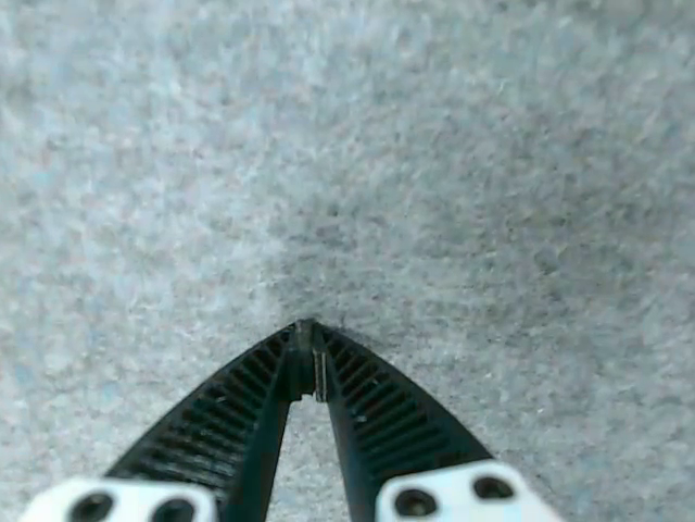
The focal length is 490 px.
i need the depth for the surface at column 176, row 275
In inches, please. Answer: It's about 4.4 inches away.
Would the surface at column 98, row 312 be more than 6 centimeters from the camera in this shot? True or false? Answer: true
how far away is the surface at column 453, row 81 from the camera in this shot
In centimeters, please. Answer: The depth is 9.3 centimeters.
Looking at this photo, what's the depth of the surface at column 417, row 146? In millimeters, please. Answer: It's about 99 millimeters away.
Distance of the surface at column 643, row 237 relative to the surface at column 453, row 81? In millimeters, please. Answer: approx 54 millimeters
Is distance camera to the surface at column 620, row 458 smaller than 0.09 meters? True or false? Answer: false
